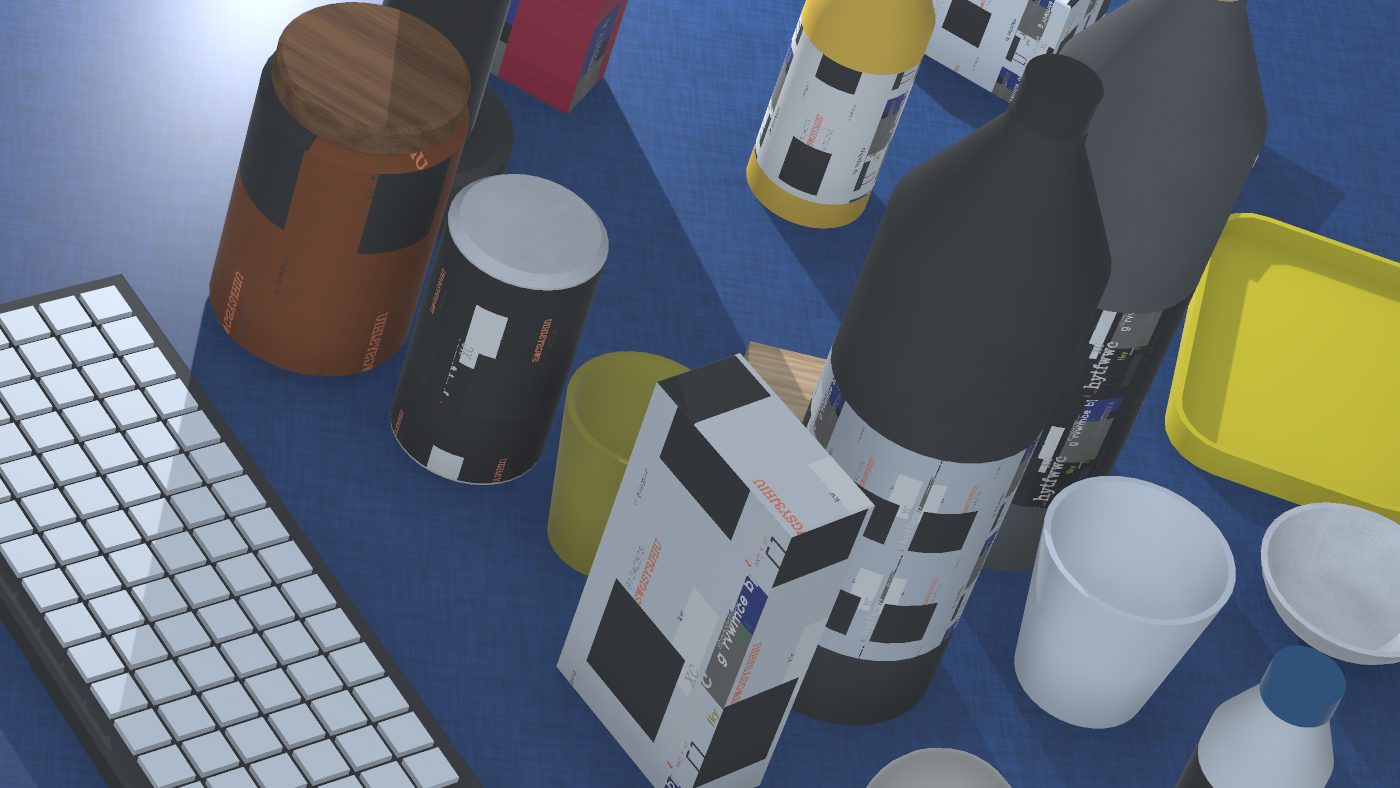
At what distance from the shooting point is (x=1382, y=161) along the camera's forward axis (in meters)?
2.111

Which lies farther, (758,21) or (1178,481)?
(758,21)

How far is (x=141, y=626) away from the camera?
167.1cm

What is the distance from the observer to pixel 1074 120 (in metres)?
1.569

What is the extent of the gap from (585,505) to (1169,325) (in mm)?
248

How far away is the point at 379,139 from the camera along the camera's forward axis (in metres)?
1.723

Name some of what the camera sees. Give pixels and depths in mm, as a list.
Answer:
- can (498, 328): 1729 mm
- box (712, 579): 1631 mm

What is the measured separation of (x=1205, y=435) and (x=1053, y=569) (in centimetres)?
21.5

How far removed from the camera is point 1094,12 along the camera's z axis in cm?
207.8

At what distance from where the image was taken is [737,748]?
1681 millimetres

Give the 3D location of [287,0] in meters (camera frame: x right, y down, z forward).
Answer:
(-0.189, -0.180, 1.985)

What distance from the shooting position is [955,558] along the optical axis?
66.65 inches

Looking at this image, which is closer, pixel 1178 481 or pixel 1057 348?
pixel 1057 348

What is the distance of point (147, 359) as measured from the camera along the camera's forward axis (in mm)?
1774

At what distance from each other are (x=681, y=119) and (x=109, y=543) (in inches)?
16.41

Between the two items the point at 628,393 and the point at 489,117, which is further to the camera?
the point at 489,117

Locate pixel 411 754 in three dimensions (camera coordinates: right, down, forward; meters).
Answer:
(-0.111, 0.138, 1.664)

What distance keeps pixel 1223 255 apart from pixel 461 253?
0.456 metres
